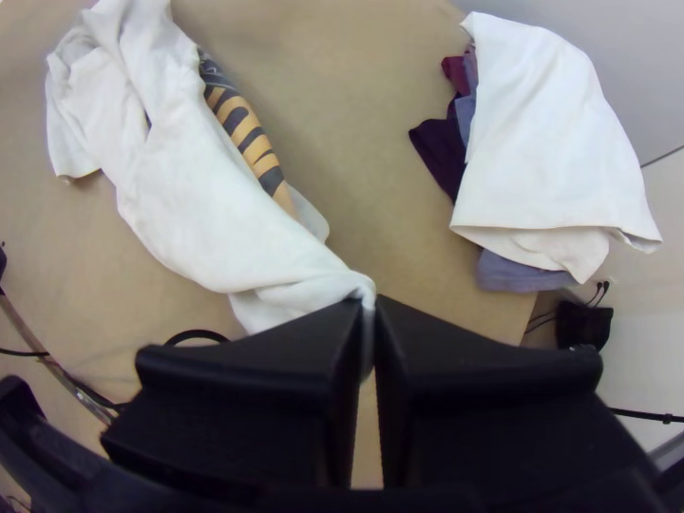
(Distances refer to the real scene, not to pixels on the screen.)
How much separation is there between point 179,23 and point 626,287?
1637 mm

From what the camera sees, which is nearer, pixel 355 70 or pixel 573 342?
pixel 355 70

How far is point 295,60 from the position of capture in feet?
1.118

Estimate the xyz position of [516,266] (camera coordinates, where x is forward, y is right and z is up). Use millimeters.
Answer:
(305, 180, -14)

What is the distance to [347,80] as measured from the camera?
351 mm

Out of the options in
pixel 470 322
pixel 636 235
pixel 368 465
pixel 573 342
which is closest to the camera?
pixel 636 235

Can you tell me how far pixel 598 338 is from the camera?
49.17 inches

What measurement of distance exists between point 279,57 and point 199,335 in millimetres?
324

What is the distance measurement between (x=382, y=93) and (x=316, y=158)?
0.404ft

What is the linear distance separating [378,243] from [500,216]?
4.92 inches

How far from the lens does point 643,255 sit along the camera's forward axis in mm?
763

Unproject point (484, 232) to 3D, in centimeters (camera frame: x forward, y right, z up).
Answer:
(30.2, 14.0, 2.2)

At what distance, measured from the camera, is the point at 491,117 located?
0.271 m

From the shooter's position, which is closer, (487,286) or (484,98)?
(484,98)

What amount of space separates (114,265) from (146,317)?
2.47 inches

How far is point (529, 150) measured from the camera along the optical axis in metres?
0.262

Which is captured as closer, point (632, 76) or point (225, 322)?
point (225, 322)

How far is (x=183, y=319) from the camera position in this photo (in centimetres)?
28.4

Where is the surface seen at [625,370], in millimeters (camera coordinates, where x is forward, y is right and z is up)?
(1077, 1359, -631)

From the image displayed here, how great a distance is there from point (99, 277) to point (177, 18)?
34.4cm

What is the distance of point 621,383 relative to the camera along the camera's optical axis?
107.2 cm

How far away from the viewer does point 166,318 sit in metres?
0.280

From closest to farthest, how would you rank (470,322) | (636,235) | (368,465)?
1. (636,235)
2. (368,465)
3. (470,322)
